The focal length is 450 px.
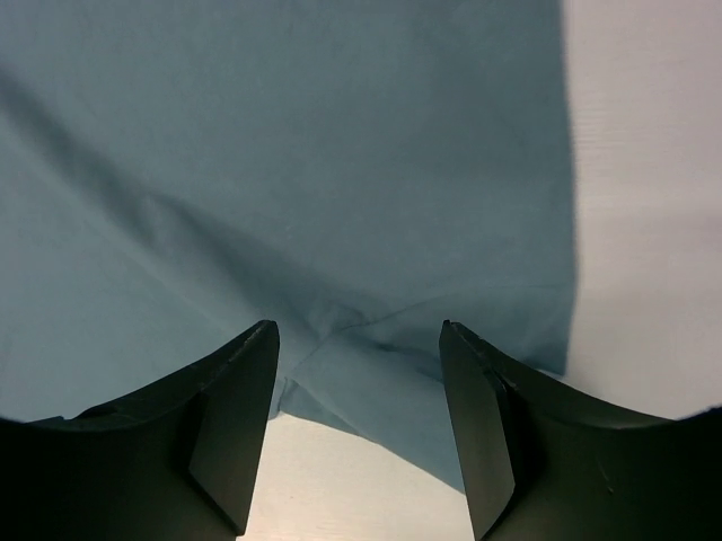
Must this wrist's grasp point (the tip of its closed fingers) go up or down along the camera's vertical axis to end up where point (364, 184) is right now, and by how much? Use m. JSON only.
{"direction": "up", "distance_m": 0.067}

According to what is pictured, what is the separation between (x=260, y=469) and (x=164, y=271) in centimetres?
14.8

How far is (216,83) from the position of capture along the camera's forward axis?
0.803 ft

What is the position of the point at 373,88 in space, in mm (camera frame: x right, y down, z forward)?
(9, -94, 232)

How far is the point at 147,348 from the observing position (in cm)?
29.2

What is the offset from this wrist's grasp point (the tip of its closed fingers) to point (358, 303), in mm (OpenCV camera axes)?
(1, 0, 111)

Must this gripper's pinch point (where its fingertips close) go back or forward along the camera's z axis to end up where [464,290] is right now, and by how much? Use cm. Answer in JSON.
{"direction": "forward", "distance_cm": 9.9}

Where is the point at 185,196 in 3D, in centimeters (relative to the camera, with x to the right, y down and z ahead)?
(-10.2, -4.3, 26.3)

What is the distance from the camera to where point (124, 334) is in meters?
0.292

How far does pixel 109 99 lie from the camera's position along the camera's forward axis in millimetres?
257

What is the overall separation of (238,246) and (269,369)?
142 millimetres

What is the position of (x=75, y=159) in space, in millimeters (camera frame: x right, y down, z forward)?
(-172, -67, 269)

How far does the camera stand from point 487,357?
0.346 feet

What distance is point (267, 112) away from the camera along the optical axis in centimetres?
24.4

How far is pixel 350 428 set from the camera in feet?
0.922

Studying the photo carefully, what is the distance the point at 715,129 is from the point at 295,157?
0.210m

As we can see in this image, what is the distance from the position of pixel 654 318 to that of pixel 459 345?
0.579 ft

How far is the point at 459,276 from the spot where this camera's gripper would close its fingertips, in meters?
0.115

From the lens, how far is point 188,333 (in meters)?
0.284

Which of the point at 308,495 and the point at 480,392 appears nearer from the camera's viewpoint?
the point at 480,392

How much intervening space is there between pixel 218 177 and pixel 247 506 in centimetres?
19.1

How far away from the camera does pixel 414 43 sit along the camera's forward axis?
0.733 ft

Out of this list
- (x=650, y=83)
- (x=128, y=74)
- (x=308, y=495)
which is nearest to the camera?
(x=650, y=83)

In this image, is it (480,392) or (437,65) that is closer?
(480,392)

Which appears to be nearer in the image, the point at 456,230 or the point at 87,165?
the point at 456,230

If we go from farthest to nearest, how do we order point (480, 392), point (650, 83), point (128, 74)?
point (128, 74), point (650, 83), point (480, 392)

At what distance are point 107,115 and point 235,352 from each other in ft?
0.717
